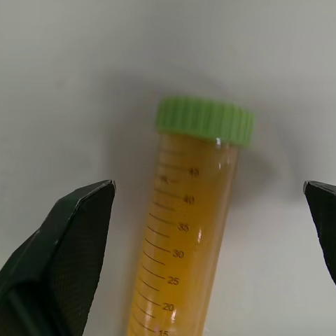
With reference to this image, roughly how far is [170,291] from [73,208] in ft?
0.163

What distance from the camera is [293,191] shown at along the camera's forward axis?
4.42 inches

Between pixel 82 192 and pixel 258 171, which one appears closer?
pixel 82 192

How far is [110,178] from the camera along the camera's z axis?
0.400 feet

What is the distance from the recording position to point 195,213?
0.310 feet

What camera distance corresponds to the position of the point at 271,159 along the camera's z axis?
11.4cm

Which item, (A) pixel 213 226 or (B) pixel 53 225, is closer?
(B) pixel 53 225

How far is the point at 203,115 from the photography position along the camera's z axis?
0.308 feet

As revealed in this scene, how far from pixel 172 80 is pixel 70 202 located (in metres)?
0.070

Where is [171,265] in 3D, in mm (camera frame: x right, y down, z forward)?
(1, 34, 97)

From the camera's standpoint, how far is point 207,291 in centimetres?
11.0

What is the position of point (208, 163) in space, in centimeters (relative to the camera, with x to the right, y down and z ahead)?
(1.4, -0.2, 9.8)

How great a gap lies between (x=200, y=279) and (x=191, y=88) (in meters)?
0.076

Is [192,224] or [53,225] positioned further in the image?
[192,224]

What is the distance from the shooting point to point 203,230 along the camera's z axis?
0.096 metres

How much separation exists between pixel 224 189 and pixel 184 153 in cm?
2.1

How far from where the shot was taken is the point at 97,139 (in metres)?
0.123

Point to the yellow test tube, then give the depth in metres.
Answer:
(188, 232), 0.095 metres
